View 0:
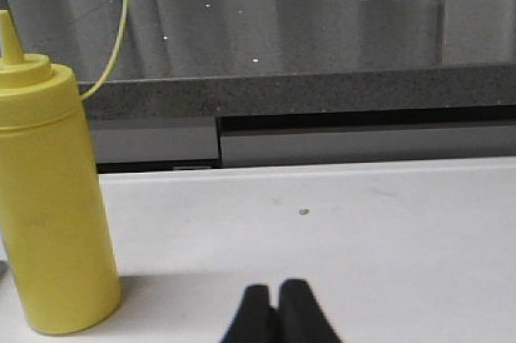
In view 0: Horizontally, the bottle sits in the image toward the left.
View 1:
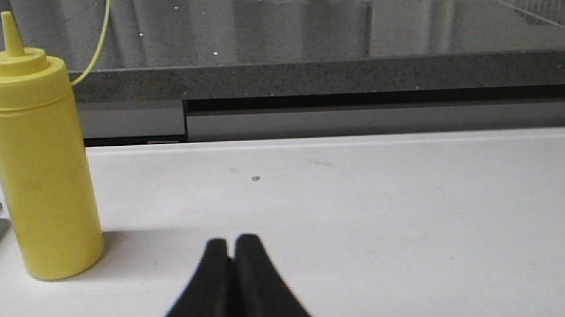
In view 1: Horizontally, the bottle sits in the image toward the left.
